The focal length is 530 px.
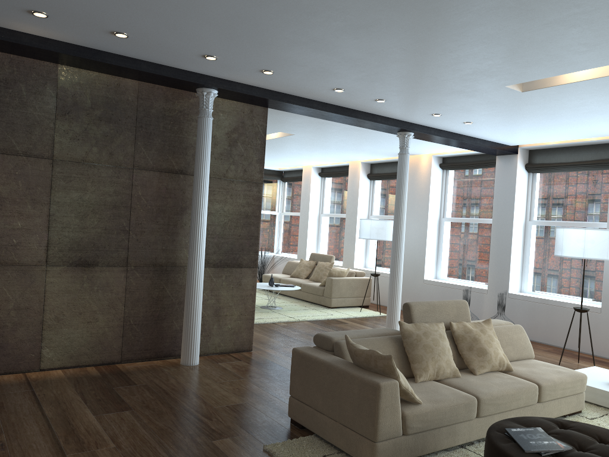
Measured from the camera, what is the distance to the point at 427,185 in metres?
9.94

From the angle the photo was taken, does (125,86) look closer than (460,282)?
Yes

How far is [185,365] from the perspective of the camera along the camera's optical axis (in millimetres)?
5505

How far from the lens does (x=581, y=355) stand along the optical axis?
7263 mm

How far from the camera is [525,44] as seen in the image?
3937mm

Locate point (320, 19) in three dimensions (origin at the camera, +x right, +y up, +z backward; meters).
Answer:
(0.12, 1.47, -3.72)

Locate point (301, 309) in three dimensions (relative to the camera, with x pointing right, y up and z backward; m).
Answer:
(-0.05, -1.46, -9.54)

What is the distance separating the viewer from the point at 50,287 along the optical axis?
500 cm

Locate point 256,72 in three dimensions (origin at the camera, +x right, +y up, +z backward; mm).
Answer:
(-474, 1521, -5158)

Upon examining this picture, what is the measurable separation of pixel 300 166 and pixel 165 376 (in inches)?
355

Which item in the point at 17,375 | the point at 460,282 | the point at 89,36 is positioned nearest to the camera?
the point at 89,36

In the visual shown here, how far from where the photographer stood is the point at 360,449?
11.1 feet

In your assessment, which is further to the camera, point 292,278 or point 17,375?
point 292,278

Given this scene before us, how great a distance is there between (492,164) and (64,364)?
7.24m

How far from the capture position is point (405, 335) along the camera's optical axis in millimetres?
4215

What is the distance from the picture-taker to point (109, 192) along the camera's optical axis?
5.27 meters

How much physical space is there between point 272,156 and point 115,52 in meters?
6.90

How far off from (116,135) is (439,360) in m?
3.72

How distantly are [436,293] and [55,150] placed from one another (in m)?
6.93

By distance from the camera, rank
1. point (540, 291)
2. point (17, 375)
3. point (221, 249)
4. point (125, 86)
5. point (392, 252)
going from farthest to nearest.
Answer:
point (540, 291), point (392, 252), point (221, 249), point (125, 86), point (17, 375)

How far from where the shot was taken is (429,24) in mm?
3674

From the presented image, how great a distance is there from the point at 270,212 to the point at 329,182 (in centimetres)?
228

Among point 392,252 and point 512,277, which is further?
point 512,277
